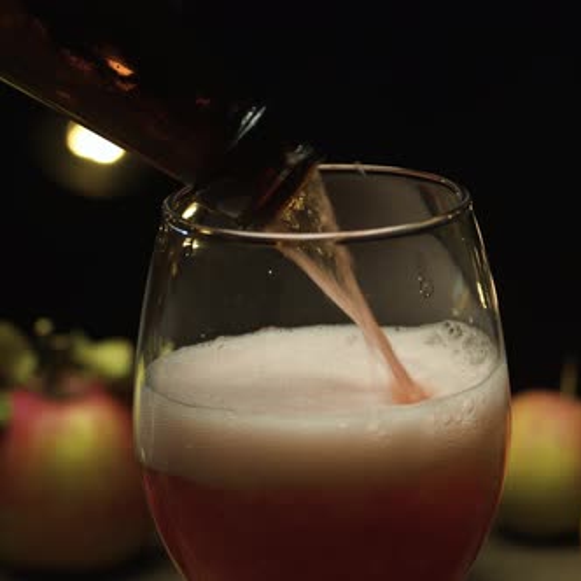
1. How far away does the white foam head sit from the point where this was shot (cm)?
47.9 cm
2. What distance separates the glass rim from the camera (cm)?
46.9 cm
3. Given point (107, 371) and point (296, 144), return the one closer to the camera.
Point (296, 144)
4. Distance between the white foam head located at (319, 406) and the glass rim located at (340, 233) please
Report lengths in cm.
4.1 cm
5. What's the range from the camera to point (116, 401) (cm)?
62.6 cm
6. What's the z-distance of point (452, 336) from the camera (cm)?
50.9 cm
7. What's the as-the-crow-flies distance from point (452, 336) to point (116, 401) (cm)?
15.8 cm
